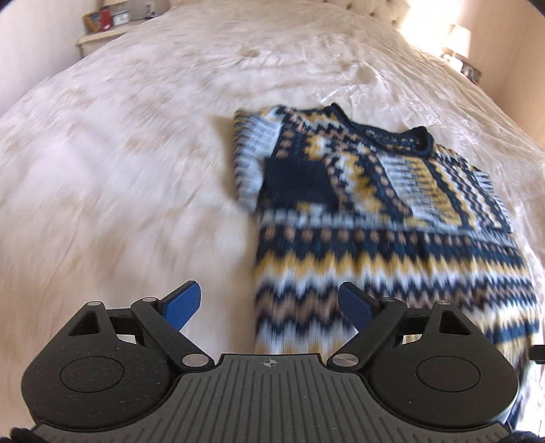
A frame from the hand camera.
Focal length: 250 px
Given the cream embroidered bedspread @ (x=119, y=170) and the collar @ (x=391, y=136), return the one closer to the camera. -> the cream embroidered bedspread
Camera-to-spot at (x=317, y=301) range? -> 0.171 m
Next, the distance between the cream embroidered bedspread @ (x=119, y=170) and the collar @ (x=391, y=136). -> 0.384 m
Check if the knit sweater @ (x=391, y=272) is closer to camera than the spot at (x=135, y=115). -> yep
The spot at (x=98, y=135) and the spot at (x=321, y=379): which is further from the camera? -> the spot at (x=98, y=135)
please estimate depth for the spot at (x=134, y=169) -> 0.233 m
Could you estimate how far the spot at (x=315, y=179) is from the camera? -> 0.247 m
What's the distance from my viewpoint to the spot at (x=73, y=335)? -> 0.063 m
